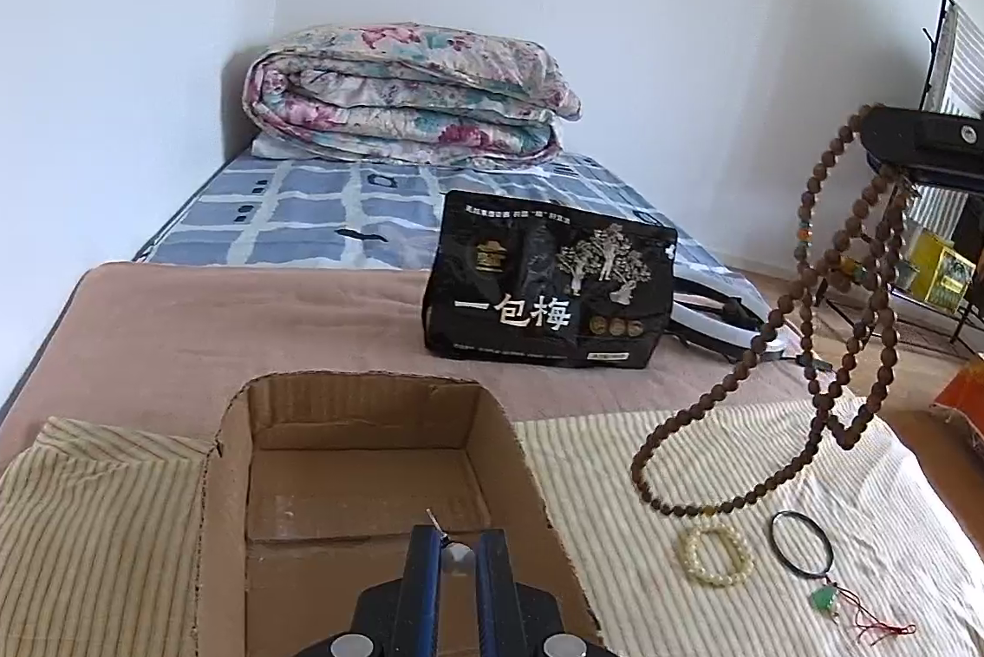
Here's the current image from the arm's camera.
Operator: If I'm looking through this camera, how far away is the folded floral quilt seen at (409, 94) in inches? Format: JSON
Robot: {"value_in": 39.4}
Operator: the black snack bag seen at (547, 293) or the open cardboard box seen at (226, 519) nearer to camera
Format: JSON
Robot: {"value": "open cardboard box"}
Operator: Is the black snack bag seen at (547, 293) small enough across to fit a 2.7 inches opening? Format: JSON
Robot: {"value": false}
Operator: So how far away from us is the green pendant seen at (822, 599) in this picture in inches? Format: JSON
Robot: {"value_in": 12.6}
